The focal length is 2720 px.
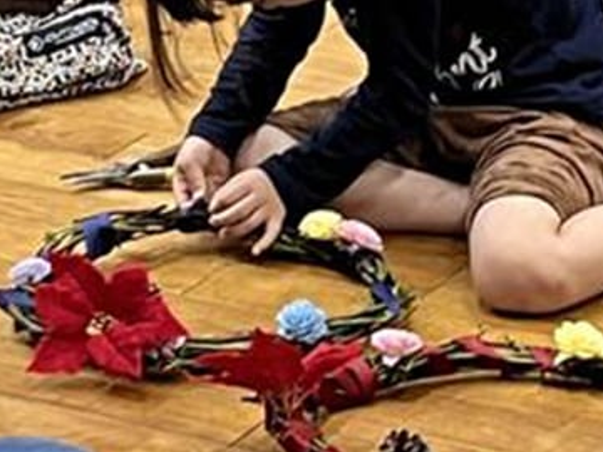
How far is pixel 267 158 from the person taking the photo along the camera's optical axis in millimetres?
2628

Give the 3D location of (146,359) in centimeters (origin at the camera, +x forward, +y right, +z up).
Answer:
(232, -13, -11)

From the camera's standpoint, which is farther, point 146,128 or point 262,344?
point 146,128

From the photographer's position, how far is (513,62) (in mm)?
2591

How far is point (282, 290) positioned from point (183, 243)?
0.15 m

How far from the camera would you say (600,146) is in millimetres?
2572

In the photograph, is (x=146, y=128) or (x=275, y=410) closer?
(x=275, y=410)

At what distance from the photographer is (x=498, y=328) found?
2.42 m

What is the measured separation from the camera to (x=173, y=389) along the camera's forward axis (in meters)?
2.32

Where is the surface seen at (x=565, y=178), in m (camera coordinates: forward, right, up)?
(2.52, 0.25, 0.04)

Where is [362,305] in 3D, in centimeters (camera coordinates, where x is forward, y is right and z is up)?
(246, 6, -7)

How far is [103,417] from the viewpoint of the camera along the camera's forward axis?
2274mm

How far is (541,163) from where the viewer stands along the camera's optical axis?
8.28 ft

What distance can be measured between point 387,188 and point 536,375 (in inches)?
14.1

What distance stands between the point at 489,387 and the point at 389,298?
0.17 metres

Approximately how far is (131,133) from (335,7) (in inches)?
14.5

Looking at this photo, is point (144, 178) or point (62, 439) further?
point (144, 178)

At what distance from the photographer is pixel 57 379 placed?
2342mm

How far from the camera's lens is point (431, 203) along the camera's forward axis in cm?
260

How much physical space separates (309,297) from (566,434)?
0.35 meters

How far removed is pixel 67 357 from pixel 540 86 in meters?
0.56
